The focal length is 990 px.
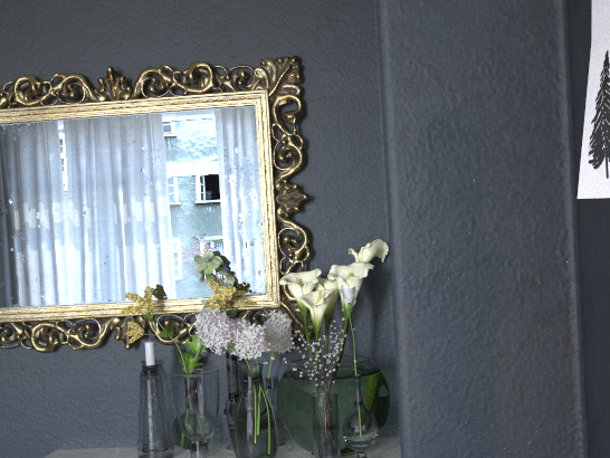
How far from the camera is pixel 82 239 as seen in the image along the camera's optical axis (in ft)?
9.13

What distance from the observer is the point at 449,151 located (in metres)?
1.62

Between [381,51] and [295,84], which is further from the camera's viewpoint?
[295,84]

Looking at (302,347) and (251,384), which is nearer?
(251,384)

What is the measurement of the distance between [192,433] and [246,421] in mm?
204

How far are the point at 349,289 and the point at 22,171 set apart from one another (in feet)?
3.53

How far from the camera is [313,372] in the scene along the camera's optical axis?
244cm

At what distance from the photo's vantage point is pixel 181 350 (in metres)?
2.77

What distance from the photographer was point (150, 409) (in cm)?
257

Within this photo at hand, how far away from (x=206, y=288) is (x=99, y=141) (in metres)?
0.51

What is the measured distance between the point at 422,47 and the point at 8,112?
5.10 feet

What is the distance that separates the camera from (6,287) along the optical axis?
280cm

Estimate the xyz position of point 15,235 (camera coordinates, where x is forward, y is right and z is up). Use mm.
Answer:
(2801, -818, -18)

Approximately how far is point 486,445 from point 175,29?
64.1 inches

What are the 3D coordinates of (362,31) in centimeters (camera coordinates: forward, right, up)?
(273, 16, 54)

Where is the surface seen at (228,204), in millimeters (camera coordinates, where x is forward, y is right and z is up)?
(2743, -211, 65)

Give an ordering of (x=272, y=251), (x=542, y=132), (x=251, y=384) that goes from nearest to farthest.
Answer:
(x=542, y=132)
(x=251, y=384)
(x=272, y=251)

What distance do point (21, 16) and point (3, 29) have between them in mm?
64

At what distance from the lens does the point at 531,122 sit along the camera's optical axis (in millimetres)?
1603

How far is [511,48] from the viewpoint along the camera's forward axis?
5.27ft

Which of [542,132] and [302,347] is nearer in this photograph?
[542,132]

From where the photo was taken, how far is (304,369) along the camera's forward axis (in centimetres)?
246

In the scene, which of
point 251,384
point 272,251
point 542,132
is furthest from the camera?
point 272,251
